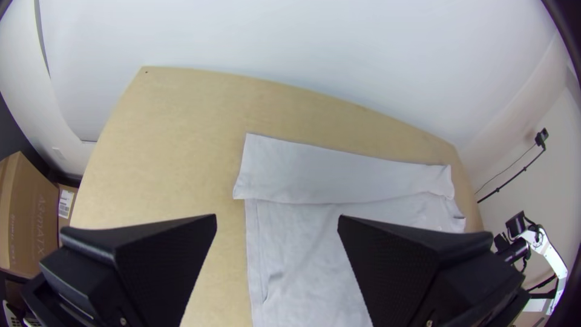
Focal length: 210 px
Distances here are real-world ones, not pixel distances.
Question: How far do you reckon the point at (186, 59) is from the point at (124, 138)?
Answer: approximately 24.5 centimeters

Question: Order the point at (310, 39) and the point at (359, 122) by distance to the camera: which is closest?
Answer: the point at (310, 39)

Question: Judging from the image, how far is the point at (437, 93) from the point at (359, 122)?
Answer: approximately 36.7 centimeters

Question: What's the depth of the point at (437, 93) in this frame?
Answer: approximately 53.7 centimeters

Question: Measure the point at (310, 39) to the point at (403, 82), straight line.
Answer: approximately 32.8 centimeters

Question: Find the distance between the point at (252, 16) and the camera.
Answer: approximately 35.2 centimeters

Question: How much distance separates the camera from the point at (124, 138)?
Answer: approximately 29.5 centimeters

Question: Is the point at (403, 82) nearer than 40 centimeters to the camera or not? Return a boolean.
Answer: false

